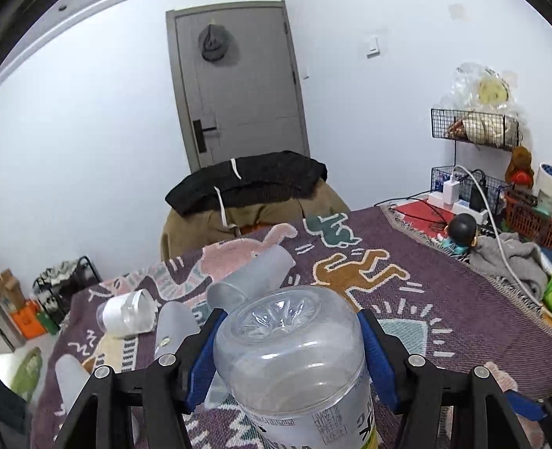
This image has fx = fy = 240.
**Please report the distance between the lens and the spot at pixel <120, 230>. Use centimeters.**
147.8 cm

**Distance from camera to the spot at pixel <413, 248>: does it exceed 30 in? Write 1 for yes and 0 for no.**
0

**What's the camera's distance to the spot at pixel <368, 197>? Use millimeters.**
1244 mm

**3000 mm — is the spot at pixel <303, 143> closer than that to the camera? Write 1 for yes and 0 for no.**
1

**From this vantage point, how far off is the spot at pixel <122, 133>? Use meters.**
1.282 m

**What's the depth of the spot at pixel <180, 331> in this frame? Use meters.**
0.235 m

